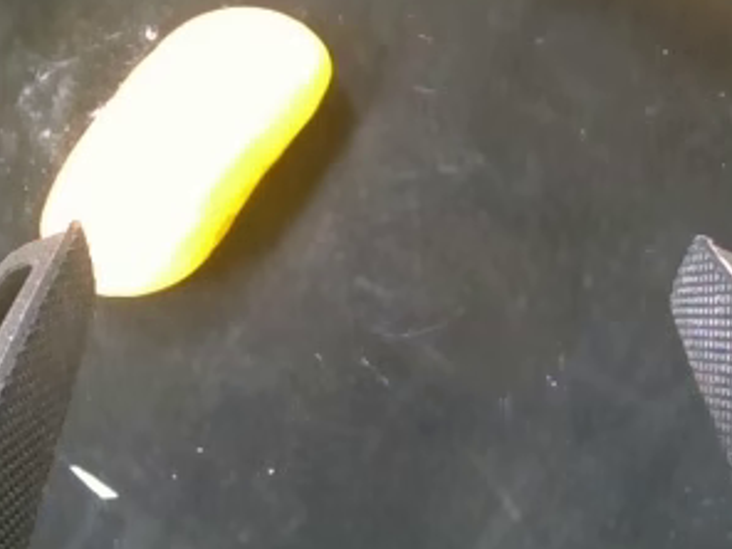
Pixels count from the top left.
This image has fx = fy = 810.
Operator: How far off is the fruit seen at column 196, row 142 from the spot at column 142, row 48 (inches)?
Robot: 2.9
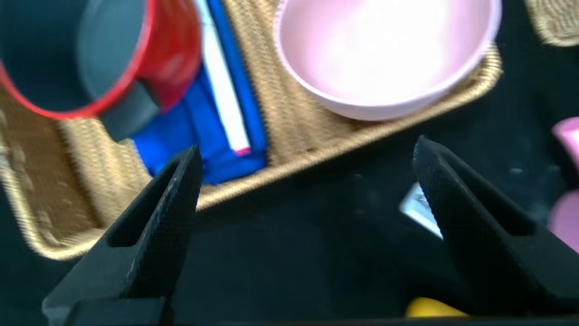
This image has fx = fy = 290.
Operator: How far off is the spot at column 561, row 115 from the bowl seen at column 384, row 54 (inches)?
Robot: 7.2
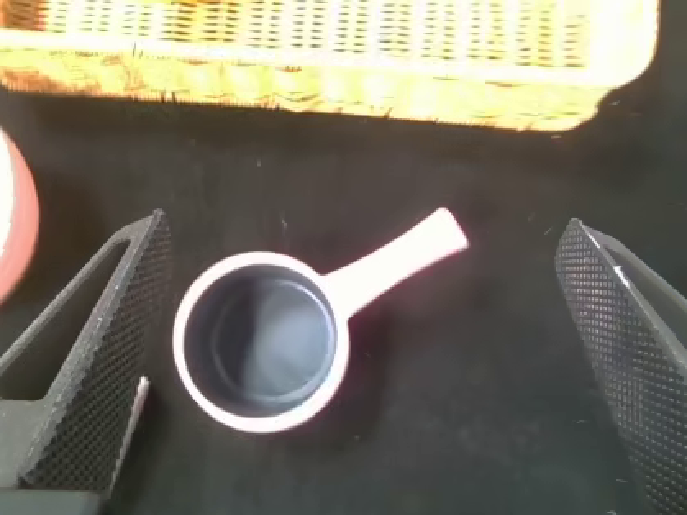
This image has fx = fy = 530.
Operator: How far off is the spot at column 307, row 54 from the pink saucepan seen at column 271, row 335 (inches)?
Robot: 6.3
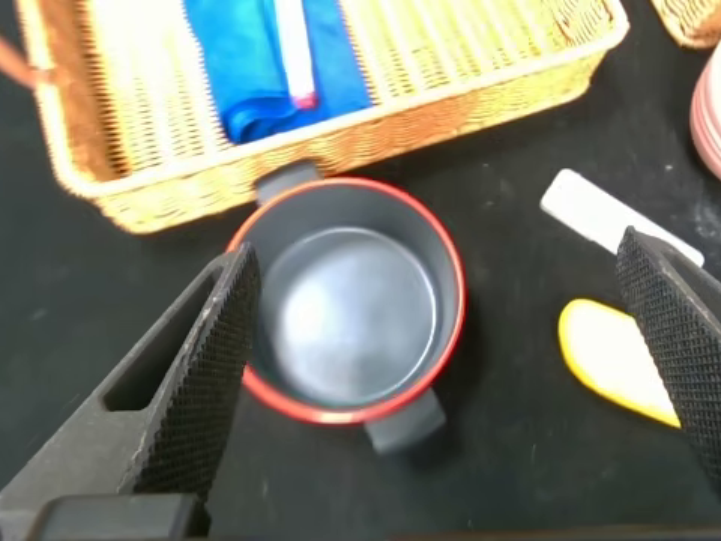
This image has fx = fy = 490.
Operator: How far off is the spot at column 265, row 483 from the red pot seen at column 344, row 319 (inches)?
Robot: 4.7
